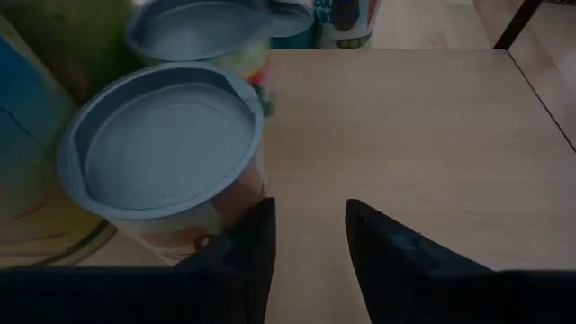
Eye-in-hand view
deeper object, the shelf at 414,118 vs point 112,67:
The shelf at 414,118
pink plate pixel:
No pink plate in this image
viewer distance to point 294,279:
12.4 centimetres
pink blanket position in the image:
Can't see any pink blanket
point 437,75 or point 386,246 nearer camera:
Point 386,246
